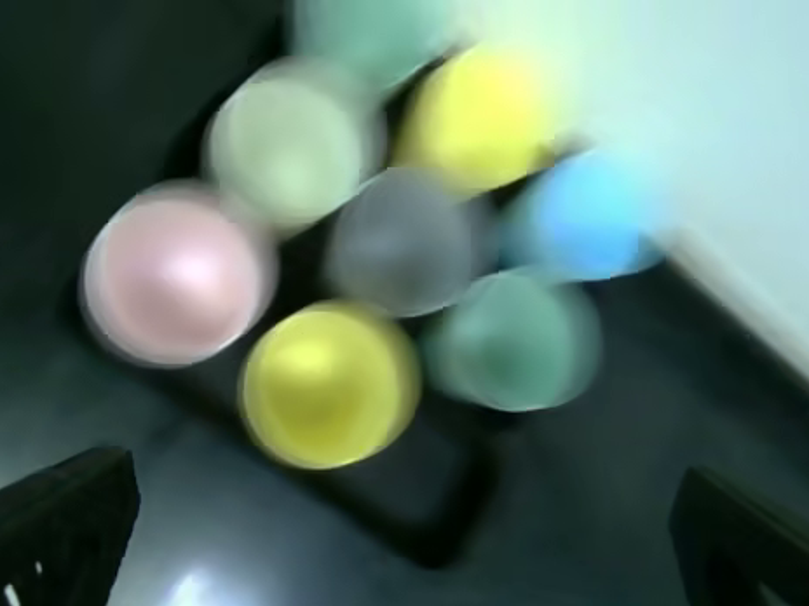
(1) The gripper must shift which way to line up with the black tray at (443, 511), left or right?
Solution: Right.
(2) Report the depth value at the black tray at (443, 511). Measure in centimetres. Say it as you would aloud.
Solution: Thirty-seven centimetres.
